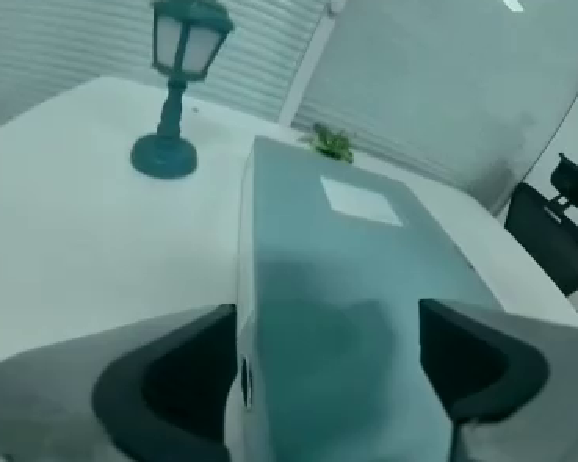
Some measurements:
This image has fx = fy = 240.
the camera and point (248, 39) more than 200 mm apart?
yes
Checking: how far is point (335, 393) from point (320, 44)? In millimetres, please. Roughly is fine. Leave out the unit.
526
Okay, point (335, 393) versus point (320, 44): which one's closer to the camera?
point (335, 393)
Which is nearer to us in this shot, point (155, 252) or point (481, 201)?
point (155, 252)
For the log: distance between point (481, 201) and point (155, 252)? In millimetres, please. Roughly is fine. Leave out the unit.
1145
